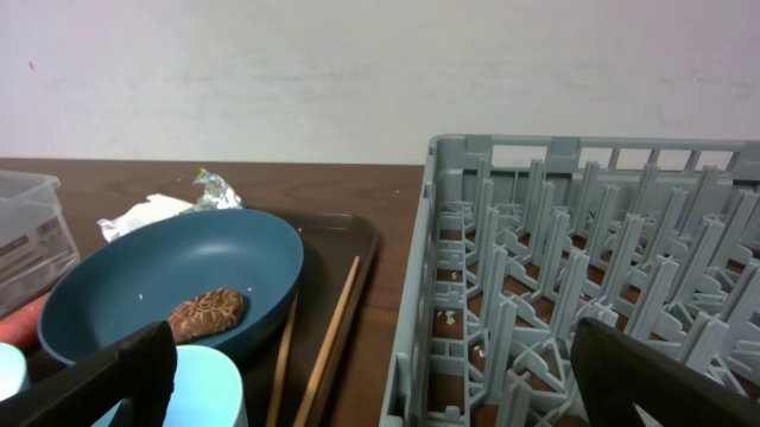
the dark blue plate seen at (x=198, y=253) sideways distance from gripper = left: 19 cm
the dark blue plate along-axis distance ahead of gripper = 27 cm
